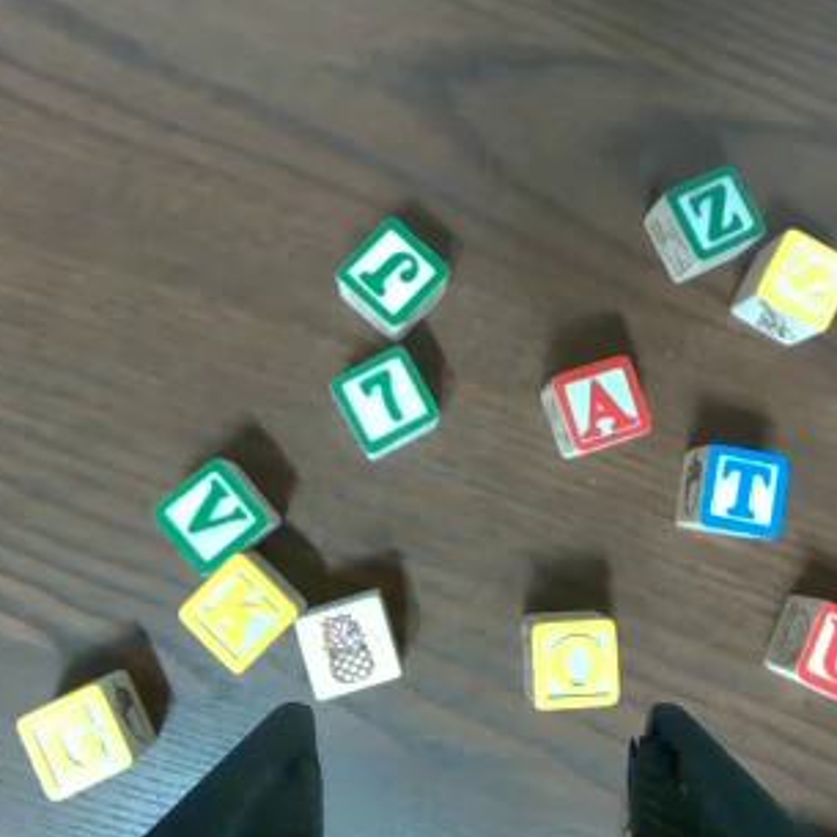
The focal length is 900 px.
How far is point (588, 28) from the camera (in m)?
0.37
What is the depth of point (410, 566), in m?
0.34
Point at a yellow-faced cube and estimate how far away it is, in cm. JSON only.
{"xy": [248, 605], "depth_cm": 30.5}
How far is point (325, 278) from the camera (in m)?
0.35
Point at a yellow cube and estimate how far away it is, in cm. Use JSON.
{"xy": [802, 273], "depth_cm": 33.1}
